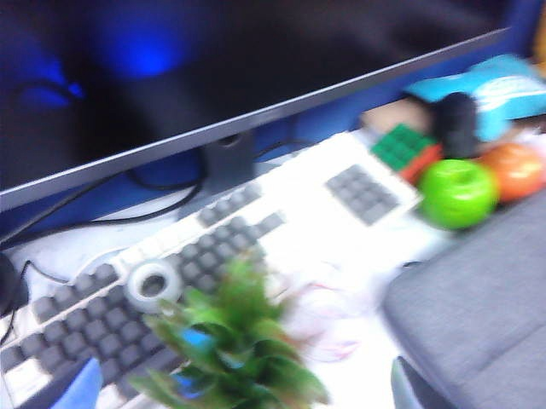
1. How far does the camera sit from the spot near <240, 341>?
~0.168 m
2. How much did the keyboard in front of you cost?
Can't tell from a photo
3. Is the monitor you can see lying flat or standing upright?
The monitor is standing upright.
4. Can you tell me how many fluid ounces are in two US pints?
There are 32 US fluid ounces in two US pints.
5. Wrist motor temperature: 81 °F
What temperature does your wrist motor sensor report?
My wrist motor sensor reports 81 °F.
6. How far is point <440, 41> from me, looking through this camera?
~0.388 m
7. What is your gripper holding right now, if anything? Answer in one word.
Nothing
